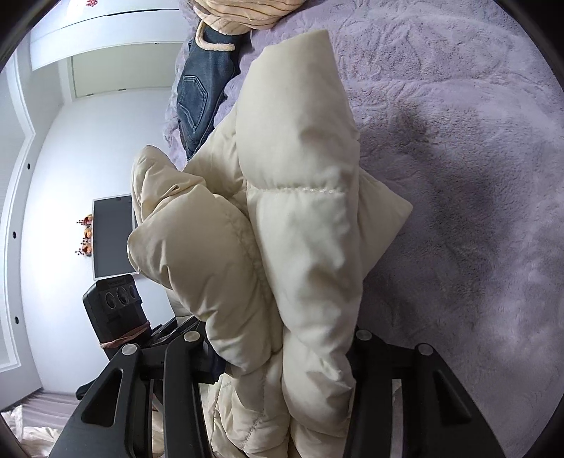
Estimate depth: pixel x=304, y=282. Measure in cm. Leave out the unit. 6.6
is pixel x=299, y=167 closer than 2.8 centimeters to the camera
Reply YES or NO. NO
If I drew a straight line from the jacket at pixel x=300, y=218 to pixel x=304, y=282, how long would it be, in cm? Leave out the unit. 2.0
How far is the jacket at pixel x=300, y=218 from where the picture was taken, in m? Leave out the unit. 0.065
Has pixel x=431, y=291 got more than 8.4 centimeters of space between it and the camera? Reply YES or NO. YES
